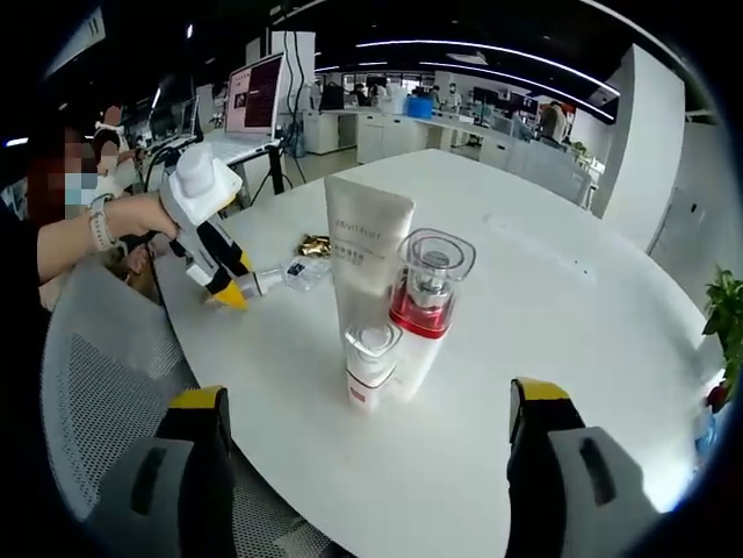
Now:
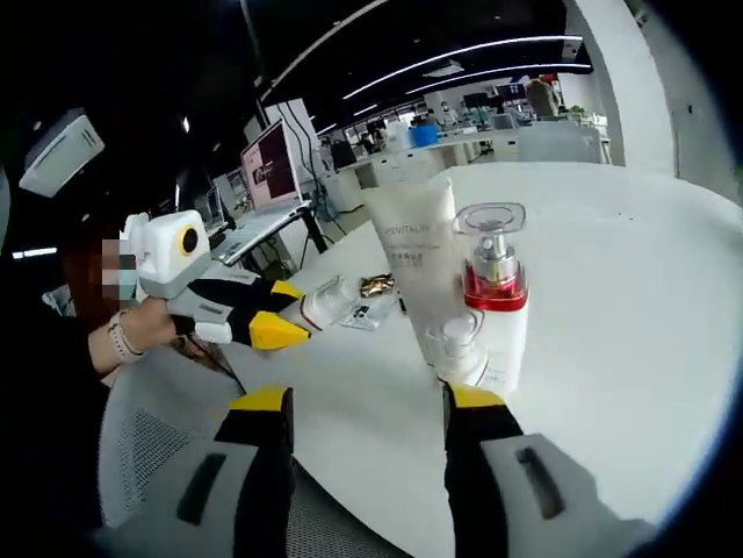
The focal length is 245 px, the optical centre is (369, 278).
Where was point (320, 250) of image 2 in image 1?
[276, 190]
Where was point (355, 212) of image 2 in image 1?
[324, 156]
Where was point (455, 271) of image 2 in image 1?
[389, 282]
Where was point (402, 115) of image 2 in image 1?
[406, 81]
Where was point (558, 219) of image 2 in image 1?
[515, 242]
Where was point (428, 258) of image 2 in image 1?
[369, 263]
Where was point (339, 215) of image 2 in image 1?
[307, 155]
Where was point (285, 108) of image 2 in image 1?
[291, 40]
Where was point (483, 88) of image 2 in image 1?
[497, 88]
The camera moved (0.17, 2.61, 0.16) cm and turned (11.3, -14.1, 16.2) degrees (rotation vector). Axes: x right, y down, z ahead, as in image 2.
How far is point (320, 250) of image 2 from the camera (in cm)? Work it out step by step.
Same point in image 1: (276, 190)
Lens distortion: too large to triangulate
Estimated depth ≈ 83.3 cm
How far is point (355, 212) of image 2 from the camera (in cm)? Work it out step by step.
Same point in image 1: (324, 156)
Lens distortion: too large to triangulate
Estimated depth ≈ 365.1 cm
